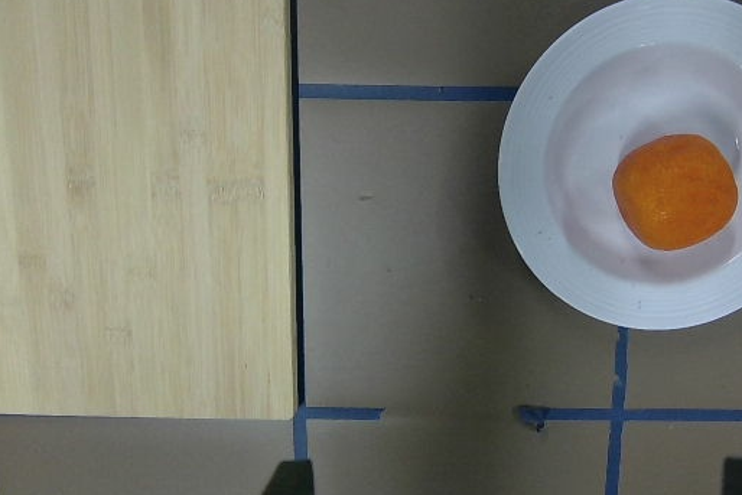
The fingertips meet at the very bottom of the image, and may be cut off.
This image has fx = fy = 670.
**How far from the camera would you say the round plate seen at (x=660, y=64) is?**
Estimated at 0.444 m.

**Give the two-axis move, ignoring depth, that centers the gripper on the orange.**
Roughly 0.118 m to the right and 0.056 m up.

**Is the orange beyond where the jaws end up after a 0.6 m advance along their pointing direction?**
no

**How far do I need to slide sideways to line up with the round plate?**
Approximately 0.118 m to the right.

